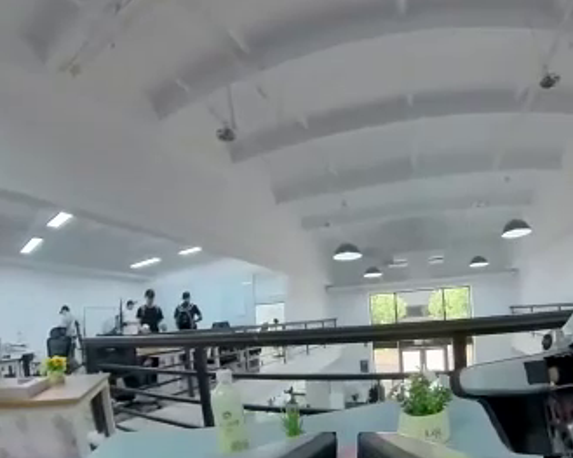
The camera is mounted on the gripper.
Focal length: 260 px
> How far are the point at 121,168 and the point at 450,134 from each other? Use m. Reply in plain English.
About 4.35 m apart.
> What's the range from the camera to the point at 507,155? Use m. Reply in plain English.
Roughly 3.71 m from the viewpoint.
> The point at 216,211: how much farther than the point at 197,82? Use m. Reply in plain English.
Around 1.18 m, I think.
> How far into the scene is the point at 121,168, counting from the camera? Use m. Reply in plain English.
2.75 m or so.
> Compared with the point at 450,134, is the point at 352,152 farther from the camera?
Yes.
